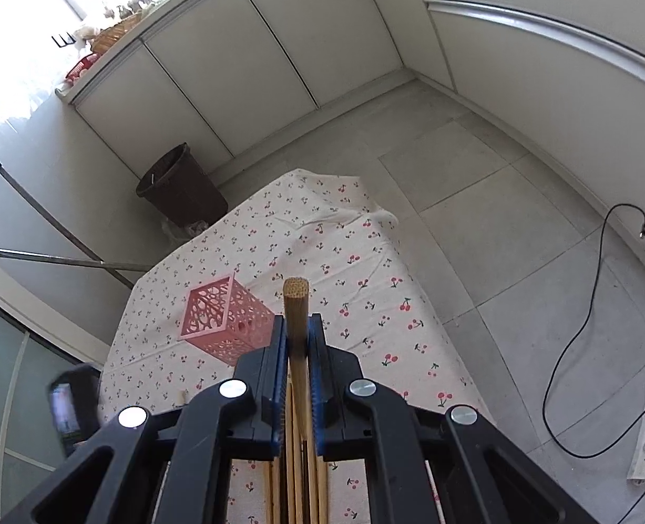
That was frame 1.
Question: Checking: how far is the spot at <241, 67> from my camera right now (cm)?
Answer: Roughly 99.7 cm.

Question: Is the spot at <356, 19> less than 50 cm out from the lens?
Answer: No.

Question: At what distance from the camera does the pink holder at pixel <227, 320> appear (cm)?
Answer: Roughly 32.9 cm.

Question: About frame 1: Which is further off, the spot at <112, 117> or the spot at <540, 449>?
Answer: The spot at <112, 117>.

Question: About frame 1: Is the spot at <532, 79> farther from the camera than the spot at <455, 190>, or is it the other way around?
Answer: The spot at <455, 190>.

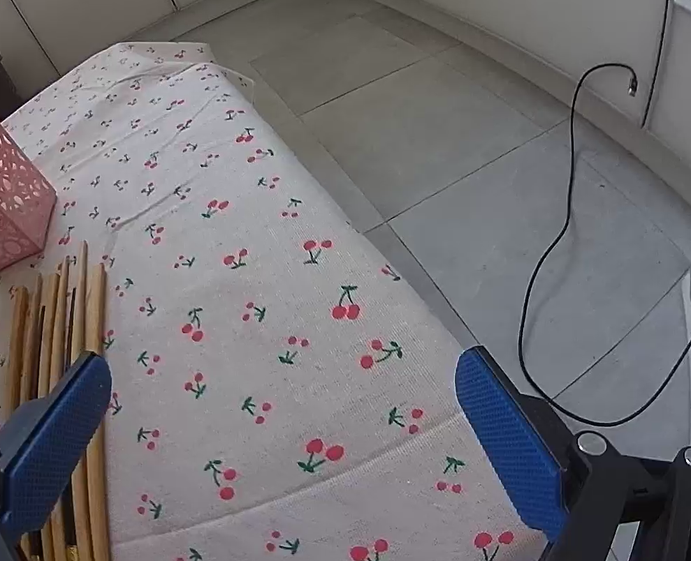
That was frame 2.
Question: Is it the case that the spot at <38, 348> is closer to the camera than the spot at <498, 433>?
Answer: No.

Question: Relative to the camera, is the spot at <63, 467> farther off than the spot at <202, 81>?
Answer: No.

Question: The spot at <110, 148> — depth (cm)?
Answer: Roughly 31.2 cm.

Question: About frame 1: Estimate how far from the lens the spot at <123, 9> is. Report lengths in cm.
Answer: Roughly 103.5 cm.

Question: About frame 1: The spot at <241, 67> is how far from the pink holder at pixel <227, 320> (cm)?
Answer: Roughly 103.6 cm.

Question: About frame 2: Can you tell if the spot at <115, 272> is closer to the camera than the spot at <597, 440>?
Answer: No.

